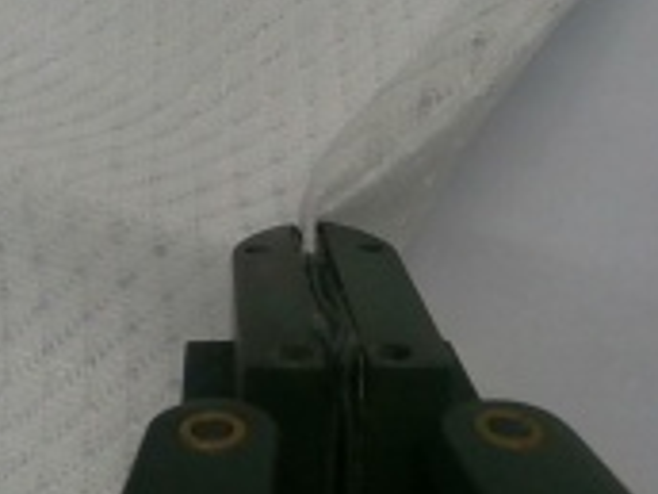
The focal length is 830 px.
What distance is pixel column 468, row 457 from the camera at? From where the picture was taken, pixel column 468, row 457 is about 2.7 inches away.
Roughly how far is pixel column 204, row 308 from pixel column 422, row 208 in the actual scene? The vector from pixel column 204, row 308 to pixel column 422, row 208 has a length of 1.5 inches.
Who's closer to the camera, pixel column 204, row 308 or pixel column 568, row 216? Of the two, pixel column 204, row 308 and pixel column 568, row 216, the one nearest the camera is pixel column 204, row 308.
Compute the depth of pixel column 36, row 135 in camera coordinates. Looking through the camera, pixel column 36, row 135 is about 5.6 inches away.
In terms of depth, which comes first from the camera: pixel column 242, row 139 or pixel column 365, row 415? Comparing pixel column 242, row 139 and pixel column 365, row 415, the smaller distance from the camera belongs to pixel column 365, row 415.
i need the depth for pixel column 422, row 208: The distance from the camera to pixel column 422, row 208 comes out to 5.2 inches.
